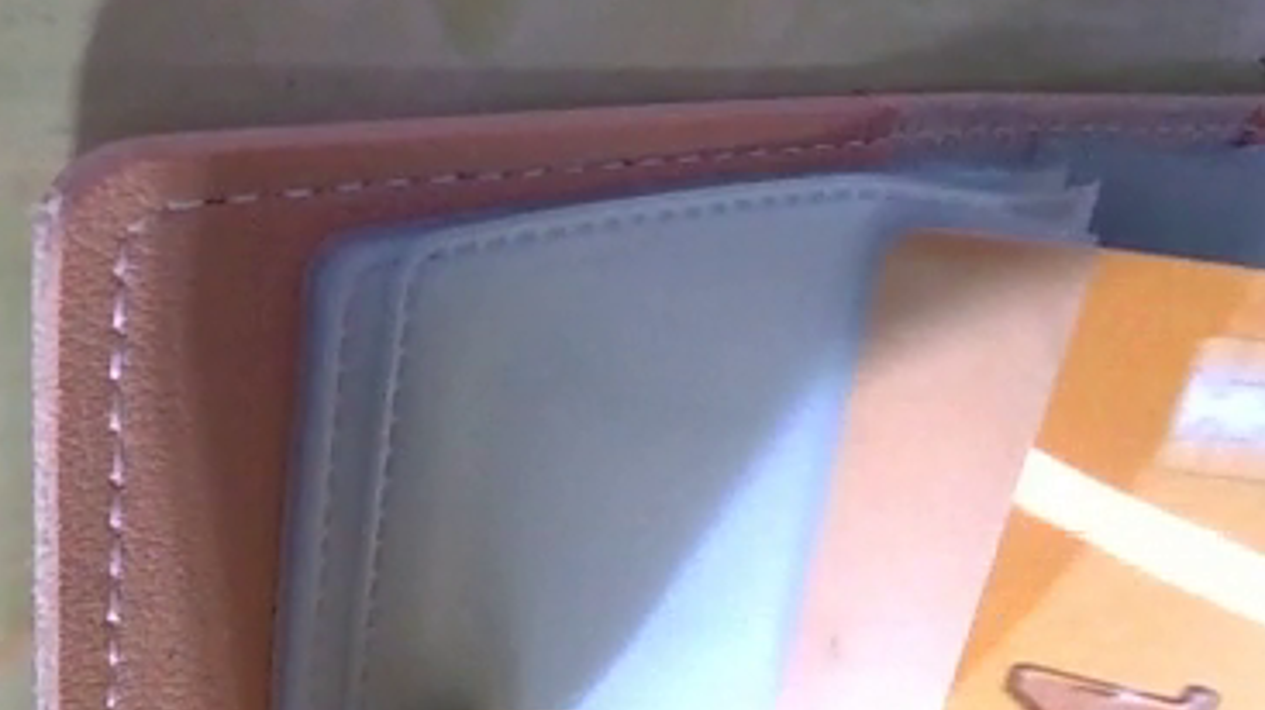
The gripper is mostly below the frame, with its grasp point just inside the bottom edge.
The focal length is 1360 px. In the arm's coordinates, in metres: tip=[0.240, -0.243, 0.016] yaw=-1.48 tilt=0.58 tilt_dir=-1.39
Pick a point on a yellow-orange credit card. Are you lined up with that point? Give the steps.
Yellow-orange credit card: pixel (1225, 491)
Where the gripper would land: (515, 704)
Error right in the image ≈ 0.048 m
Error up in the image ≈ 0.013 m
Image right, in the arm's axes = (cos(yaw), sin(yaw)) = (cos(-1.48), sin(-1.48)) = (0.091, -0.996)
Image up, in the arm's axes = (-sin(yaw), cos(yaw)) = (0.996, 0.091)
Move = error right * image right + error up * image up = 0.048 * (0.091, -0.996) + 0.013 * (0.996, 0.091) = (0.017, -0.047) m
Target = tip + move = (0.240, -0.243) + (0.017, -0.047) = (0.257, -0.290) m
Distance to move = sqrt(0.017^2 + (-0.047)^2) = 0.050 m
Lined up (within 0.02 m)? 0.050 >= 0.02, so no
